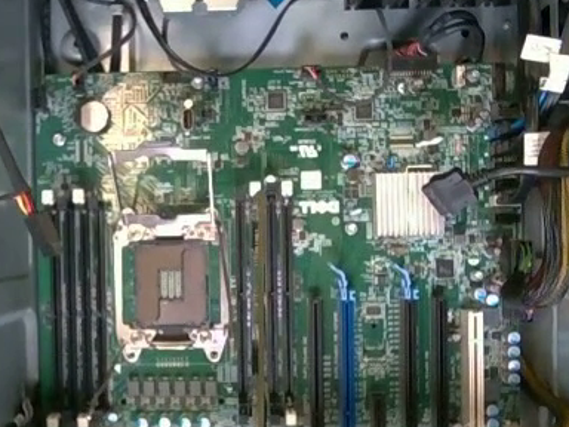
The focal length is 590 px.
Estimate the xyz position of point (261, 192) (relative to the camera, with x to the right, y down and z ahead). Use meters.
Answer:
(-0.016, -0.014, 0.393)

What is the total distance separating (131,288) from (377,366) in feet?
0.57

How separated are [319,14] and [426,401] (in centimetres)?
27.6

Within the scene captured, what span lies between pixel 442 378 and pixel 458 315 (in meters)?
0.04

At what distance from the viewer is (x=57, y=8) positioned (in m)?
0.41

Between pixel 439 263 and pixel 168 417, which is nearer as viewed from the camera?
pixel 168 417

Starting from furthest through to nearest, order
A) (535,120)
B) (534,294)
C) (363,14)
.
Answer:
(363,14), (535,120), (534,294)

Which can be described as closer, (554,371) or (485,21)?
(554,371)

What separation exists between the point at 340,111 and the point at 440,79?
71 mm

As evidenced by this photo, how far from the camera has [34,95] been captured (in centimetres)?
38.3

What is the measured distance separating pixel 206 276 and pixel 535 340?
221 mm

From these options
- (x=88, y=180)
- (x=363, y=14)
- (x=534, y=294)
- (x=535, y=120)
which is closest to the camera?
(x=534, y=294)

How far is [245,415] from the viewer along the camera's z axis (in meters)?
0.39

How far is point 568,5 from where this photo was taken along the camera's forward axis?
368 mm

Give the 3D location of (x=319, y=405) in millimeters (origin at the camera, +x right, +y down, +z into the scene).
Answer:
(23, 129, 389)

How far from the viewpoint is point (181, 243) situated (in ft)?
1.28

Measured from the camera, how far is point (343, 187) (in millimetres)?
402

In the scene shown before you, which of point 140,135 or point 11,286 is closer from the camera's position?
point 11,286

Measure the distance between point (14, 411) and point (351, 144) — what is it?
282 millimetres

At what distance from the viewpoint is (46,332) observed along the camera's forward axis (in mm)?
381

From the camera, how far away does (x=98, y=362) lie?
381 millimetres

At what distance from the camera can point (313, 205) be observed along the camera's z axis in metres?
0.40

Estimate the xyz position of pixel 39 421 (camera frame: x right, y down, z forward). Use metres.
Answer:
(-0.166, 0.141, 0.372)
